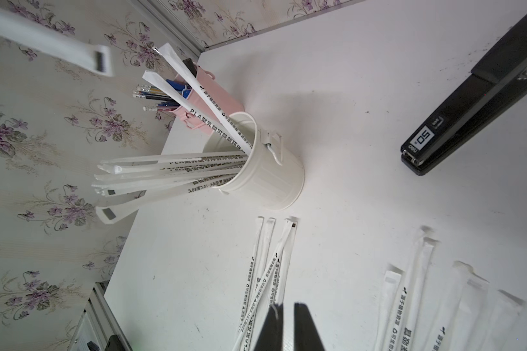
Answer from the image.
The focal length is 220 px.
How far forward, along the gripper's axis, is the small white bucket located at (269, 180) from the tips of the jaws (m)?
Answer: Roughly 0.184m
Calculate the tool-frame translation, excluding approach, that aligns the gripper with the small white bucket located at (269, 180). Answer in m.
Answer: 0.019m to the left, then 0.021m down
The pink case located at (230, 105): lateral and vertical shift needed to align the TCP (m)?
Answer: 0.108m to the left, then 0.039m up
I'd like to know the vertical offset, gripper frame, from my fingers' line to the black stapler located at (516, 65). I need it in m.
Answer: 0.095m up
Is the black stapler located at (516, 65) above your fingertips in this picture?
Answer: Yes
